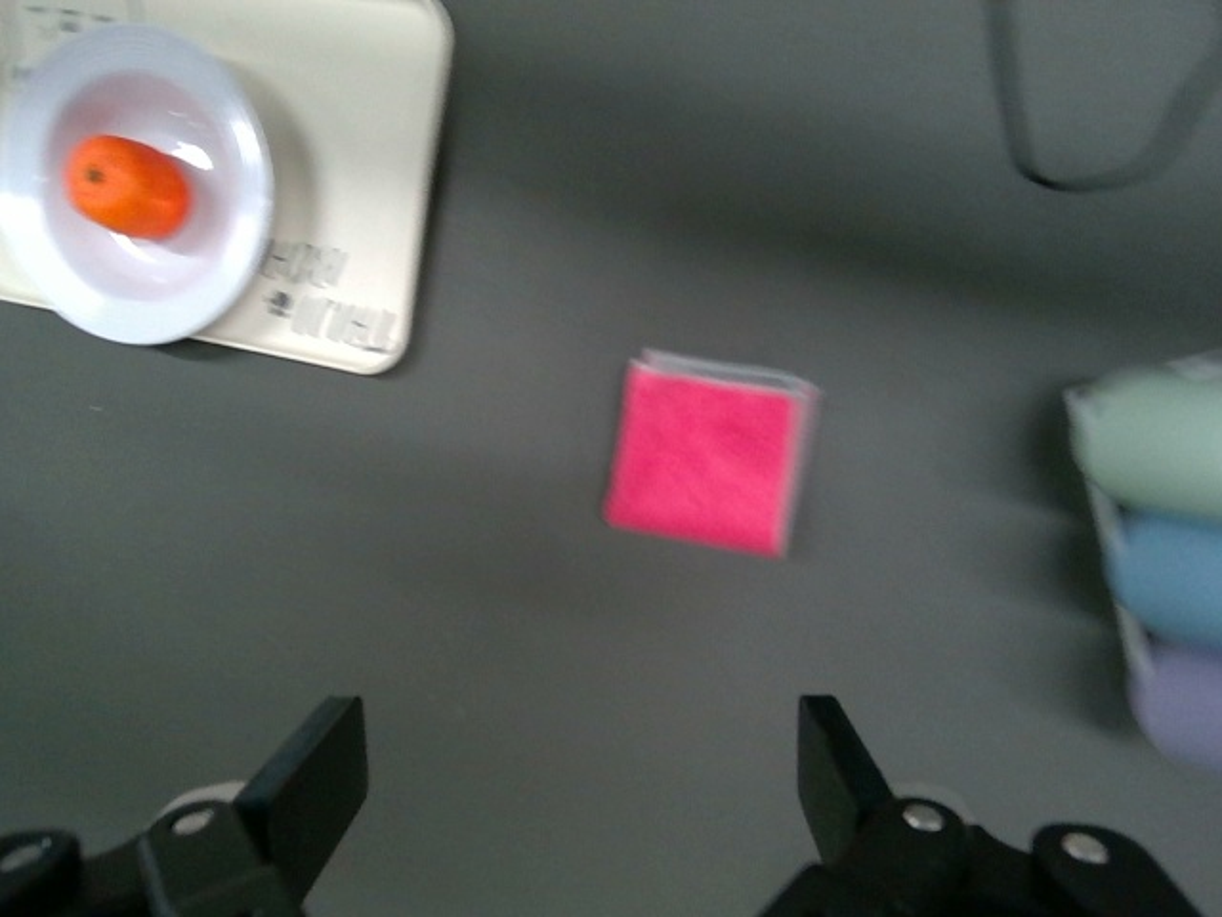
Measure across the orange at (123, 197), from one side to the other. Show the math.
Physical size ≈ 6.4 cm
Edges: (109, 230), (146, 146)
Size in pixels = √((146 − 109)² + (230 − 146)²) = 92 px
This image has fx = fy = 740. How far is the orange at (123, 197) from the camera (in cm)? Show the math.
Depth = focal length × physical size ÷ size in pixels = 740 × 6.4 ÷ 92 = 51.5 cm
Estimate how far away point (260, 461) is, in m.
0.571
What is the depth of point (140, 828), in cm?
62.3
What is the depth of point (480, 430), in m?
0.536
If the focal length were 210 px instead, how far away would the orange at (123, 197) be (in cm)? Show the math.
Depth = focal length × physical size ÷ size in pixels = 210 × 6.4 ÷ 92 = 14.6 cm
